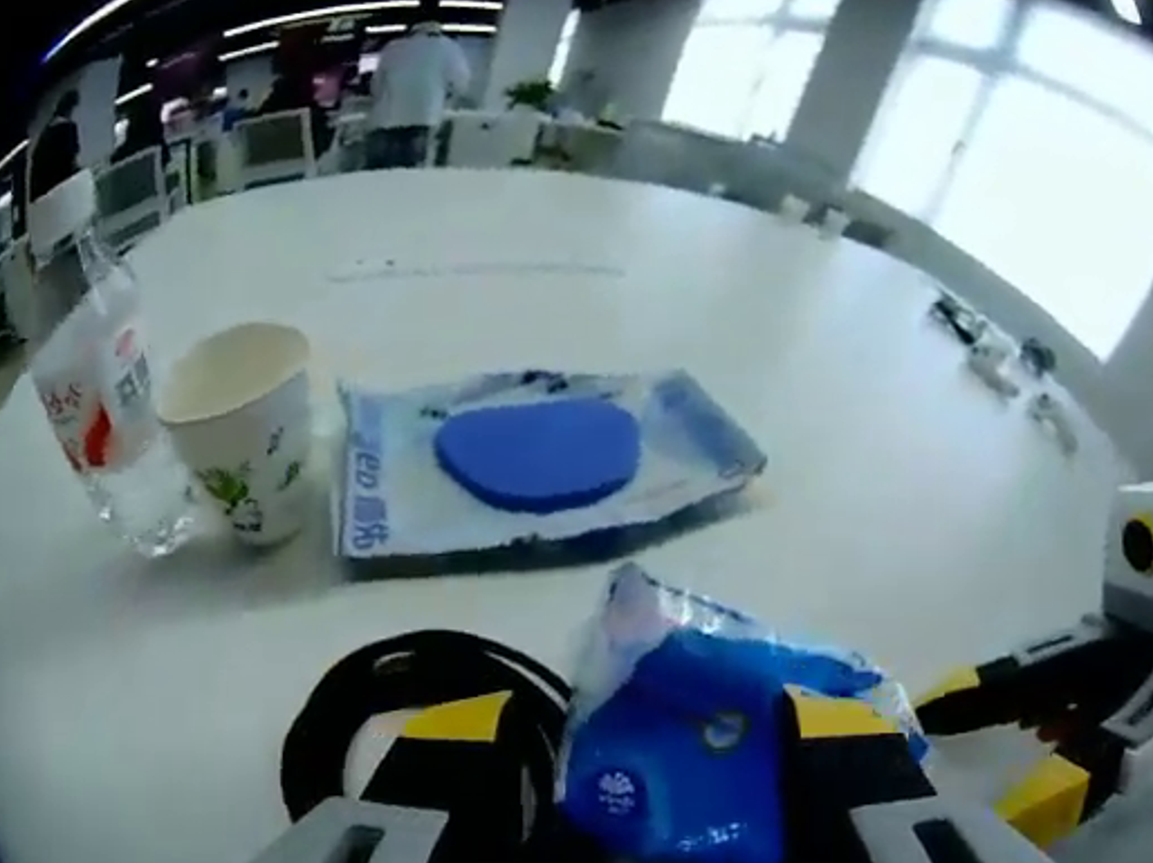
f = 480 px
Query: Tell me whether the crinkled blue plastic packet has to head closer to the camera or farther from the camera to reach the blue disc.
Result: farther
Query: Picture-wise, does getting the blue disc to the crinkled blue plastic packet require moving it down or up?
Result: down
